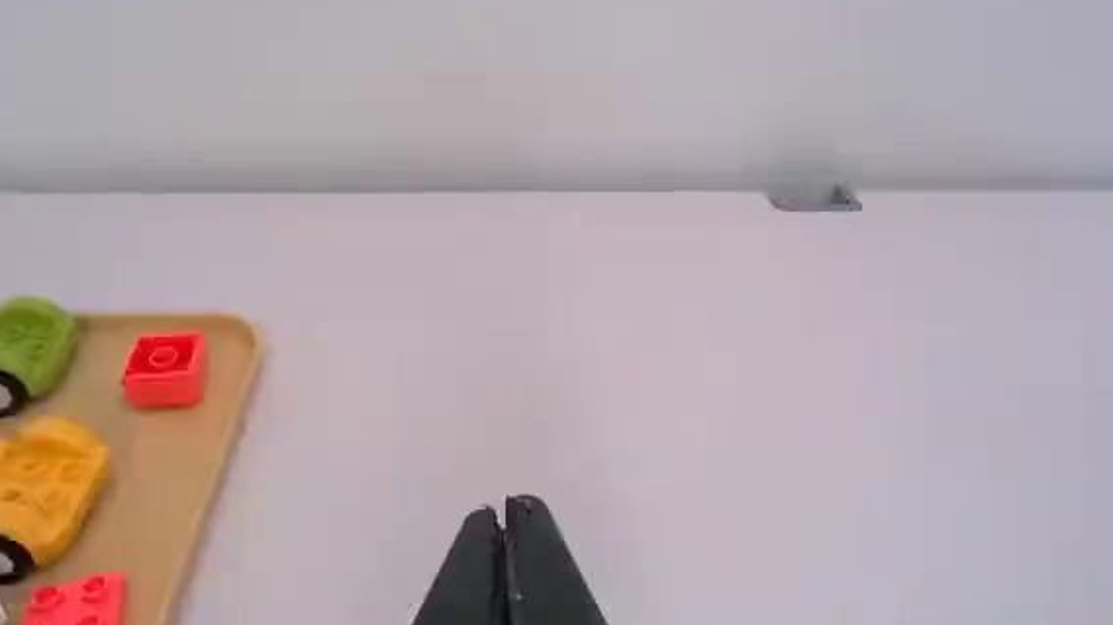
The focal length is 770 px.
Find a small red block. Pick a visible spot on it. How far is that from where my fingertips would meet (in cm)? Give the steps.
Where the fingertips would meet: pixel (506, 543), depth ≈ 9.5 cm
Small red block: pixel (165, 371), depth ≈ 36.2 cm
Ahead = object depth − fingertip depth = 36.2 − 9.5 = 26.7 cm
Right of the fingertips ≈ -16.1 cm
Down from the fingertips ≈ 1.5 cm
Distance = √(ahead² + right² + down²) = √(26.7² + (-16.1)² + 1.5²) = 31.2 cm
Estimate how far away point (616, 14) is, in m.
0.53
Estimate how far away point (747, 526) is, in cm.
31.9
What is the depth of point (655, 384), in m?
0.39
